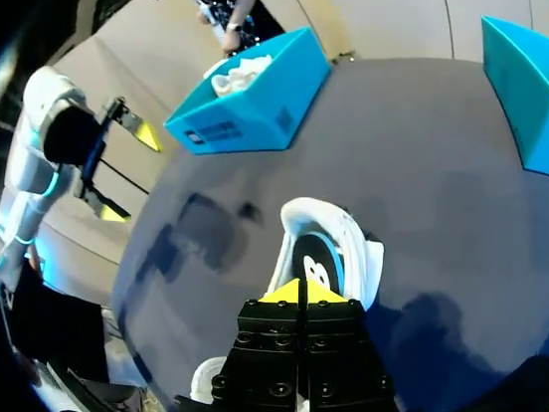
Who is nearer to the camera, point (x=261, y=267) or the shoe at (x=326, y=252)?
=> the shoe at (x=326, y=252)
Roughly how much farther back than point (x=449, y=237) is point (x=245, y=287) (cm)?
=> about 11.8 centimetres
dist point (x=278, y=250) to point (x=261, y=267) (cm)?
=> about 3.6 centimetres
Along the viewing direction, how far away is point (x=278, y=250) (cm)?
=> about 28.7 centimetres
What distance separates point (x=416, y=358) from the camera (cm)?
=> about 13.3 centimetres
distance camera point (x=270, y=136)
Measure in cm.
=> about 36.5 centimetres
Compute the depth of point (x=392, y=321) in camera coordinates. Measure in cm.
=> about 16.9 centimetres
